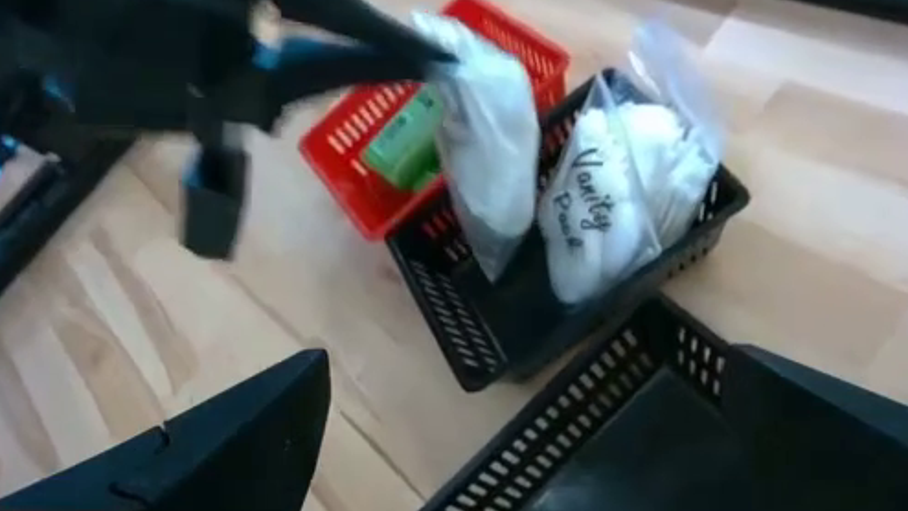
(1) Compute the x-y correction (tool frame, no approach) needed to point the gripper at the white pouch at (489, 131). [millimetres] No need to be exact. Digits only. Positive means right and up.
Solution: -9, +26
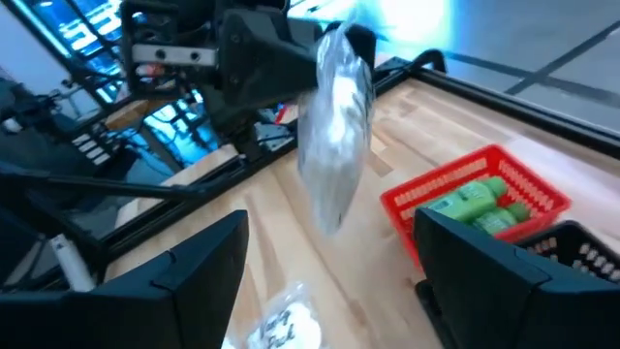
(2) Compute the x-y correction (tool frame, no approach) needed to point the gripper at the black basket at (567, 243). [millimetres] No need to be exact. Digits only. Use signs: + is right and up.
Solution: +222, -104
